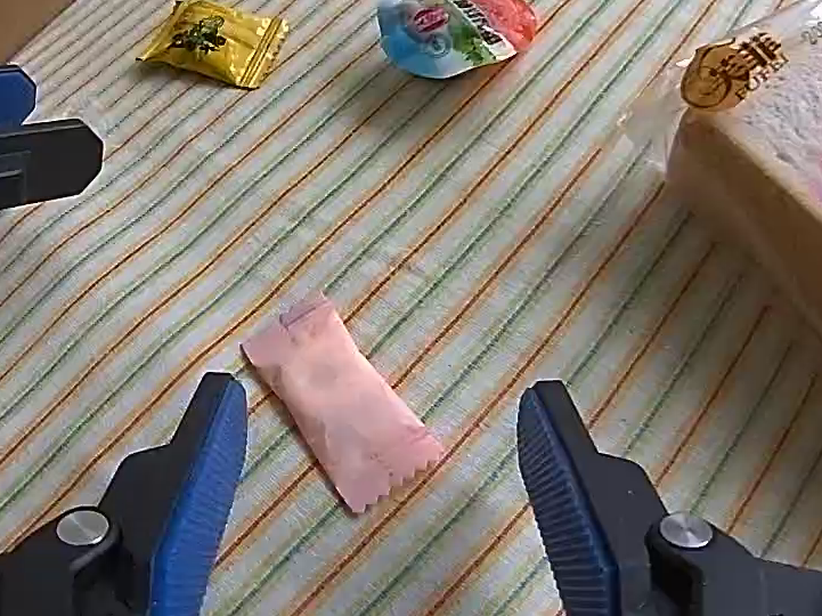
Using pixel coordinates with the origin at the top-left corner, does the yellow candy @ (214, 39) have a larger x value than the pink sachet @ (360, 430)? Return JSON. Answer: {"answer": "no"}
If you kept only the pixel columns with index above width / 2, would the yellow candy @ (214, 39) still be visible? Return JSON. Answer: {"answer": "no"}
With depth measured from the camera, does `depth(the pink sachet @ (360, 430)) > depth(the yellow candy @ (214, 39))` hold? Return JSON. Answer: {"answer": "no"}
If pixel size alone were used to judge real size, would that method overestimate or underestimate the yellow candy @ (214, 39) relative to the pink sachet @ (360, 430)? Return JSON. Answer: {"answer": "underestimate"}
